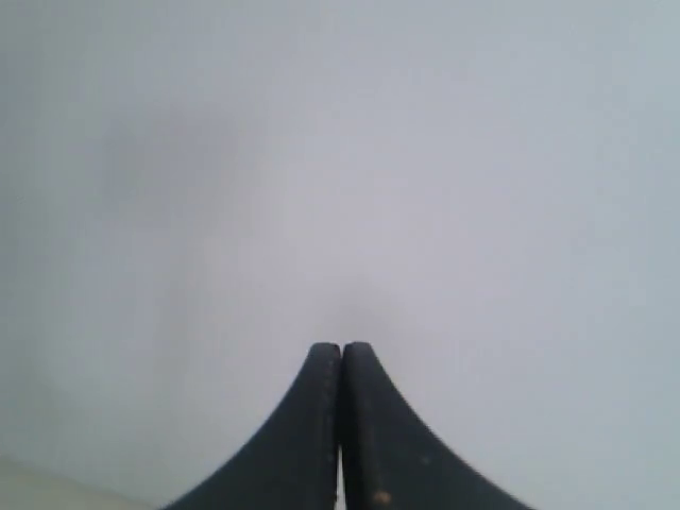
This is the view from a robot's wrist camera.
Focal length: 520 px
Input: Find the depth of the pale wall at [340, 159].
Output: about 54.0 cm
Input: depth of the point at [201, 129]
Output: about 56.6 cm
